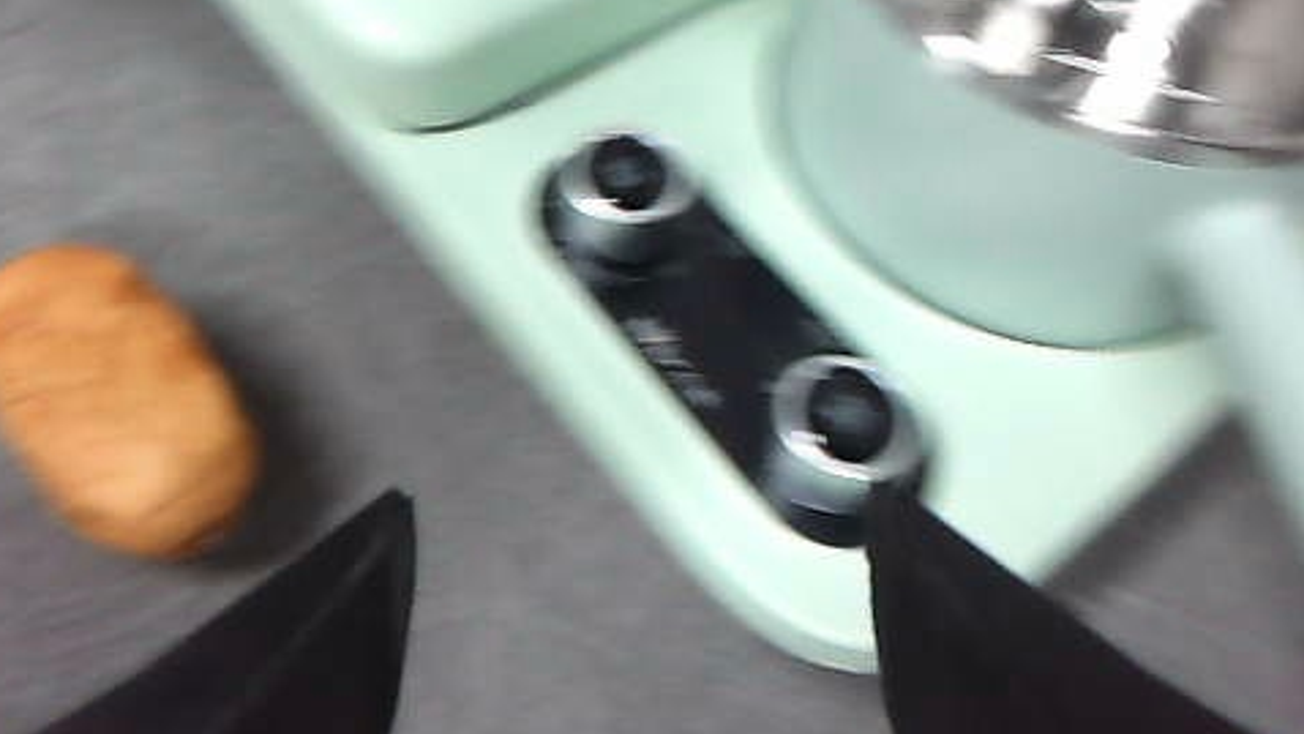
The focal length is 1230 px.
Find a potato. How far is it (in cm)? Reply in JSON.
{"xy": [107, 399], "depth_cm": 30.7}
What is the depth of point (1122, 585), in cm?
35.7
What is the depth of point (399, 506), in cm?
12.2
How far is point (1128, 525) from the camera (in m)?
0.368
